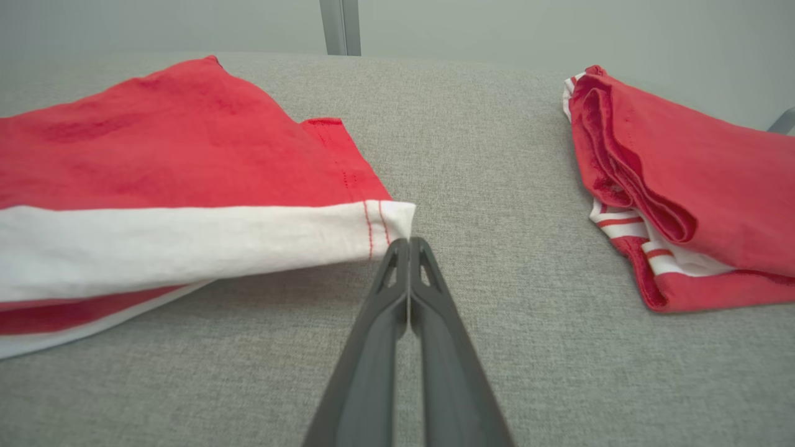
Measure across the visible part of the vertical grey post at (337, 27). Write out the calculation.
Physical size: about 7.0 cm
Opposite edges: (323, 29), (358, 26)
Apparent size = sqrt((358 - 323)^2 + (29 - 26)^2) = 35 px
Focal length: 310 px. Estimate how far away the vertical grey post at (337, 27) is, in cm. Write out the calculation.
Distance from the camera = focal length * physical size / apparent size = 310 * 7.0 / 35 = 62.0 cm
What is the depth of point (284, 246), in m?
0.106
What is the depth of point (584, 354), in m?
0.130
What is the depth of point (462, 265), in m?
0.155
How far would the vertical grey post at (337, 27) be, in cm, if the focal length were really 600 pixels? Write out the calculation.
Distance from the camera = focal length * physical size / apparent size = 600 * 7.0 / 35 = 120.0 cm
